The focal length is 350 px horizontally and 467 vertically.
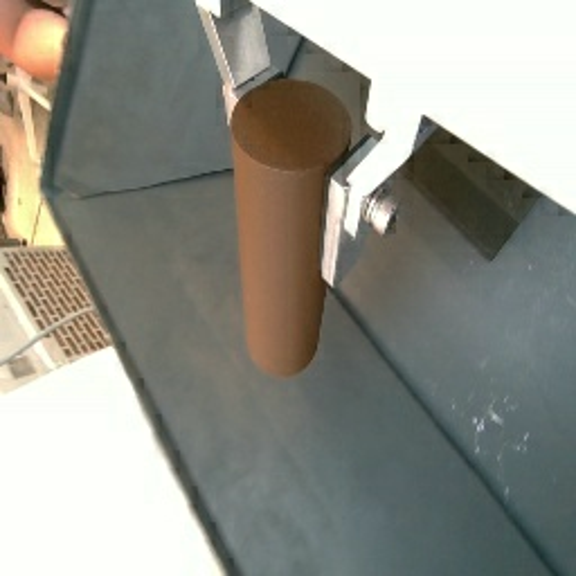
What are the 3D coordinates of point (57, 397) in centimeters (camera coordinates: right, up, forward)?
(-21.4, -7.8, 33.3)

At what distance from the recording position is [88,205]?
1.447 feet

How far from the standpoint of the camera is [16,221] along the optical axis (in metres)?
2.496

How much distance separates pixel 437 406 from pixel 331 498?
124mm

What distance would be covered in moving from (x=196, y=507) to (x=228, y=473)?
3.7 centimetres

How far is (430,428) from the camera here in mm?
332

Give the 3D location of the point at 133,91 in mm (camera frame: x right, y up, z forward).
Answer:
(-170, 170, 400)

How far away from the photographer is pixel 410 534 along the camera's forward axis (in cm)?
30.1

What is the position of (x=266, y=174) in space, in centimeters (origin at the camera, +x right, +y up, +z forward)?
(-0.5, 2.7, 11.1)

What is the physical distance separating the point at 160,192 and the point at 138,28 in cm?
13.8

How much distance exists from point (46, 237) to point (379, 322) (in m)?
2.513

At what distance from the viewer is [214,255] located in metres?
0.407

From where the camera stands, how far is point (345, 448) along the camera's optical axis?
12.89 inches

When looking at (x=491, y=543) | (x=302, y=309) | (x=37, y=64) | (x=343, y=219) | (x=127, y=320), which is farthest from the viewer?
(x=37, y=64)

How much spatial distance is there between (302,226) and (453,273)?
25.3cm

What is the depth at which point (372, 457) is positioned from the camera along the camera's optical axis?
1.063 feet

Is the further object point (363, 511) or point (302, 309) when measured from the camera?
point (363, 511)

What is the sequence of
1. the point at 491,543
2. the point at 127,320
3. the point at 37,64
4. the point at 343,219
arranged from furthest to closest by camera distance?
1. the point at 37,64
2. the point at 127,320
3. the point at 491,543
4. the point at 343,219

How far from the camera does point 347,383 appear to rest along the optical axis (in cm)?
34.9

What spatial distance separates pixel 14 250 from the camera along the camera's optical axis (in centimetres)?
98.8

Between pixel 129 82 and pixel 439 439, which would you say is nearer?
pixel 439 439

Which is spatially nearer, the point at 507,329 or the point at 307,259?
the point at 307,259

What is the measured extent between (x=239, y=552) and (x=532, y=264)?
0.309m
